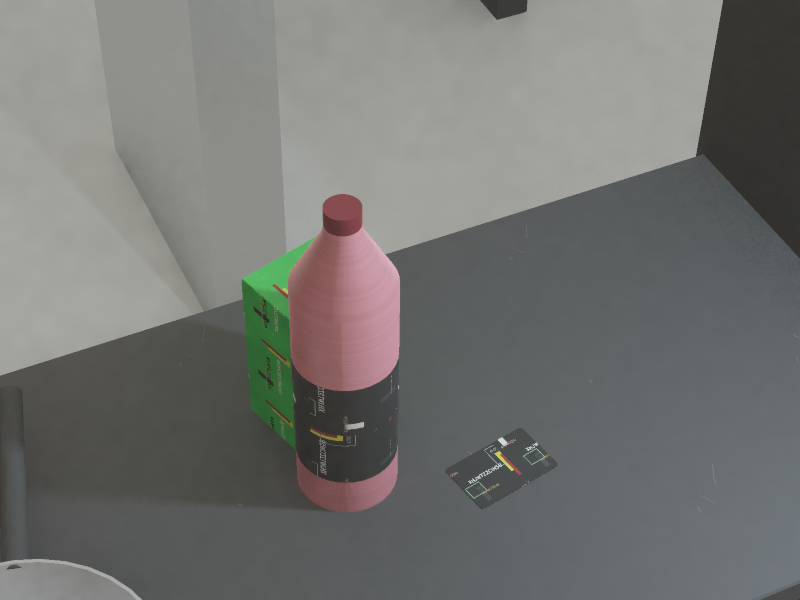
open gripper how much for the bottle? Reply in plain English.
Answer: Maybe 0.3 ft.
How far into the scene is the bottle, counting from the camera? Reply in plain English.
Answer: Roughly 4.3 ft from the viewpoint.
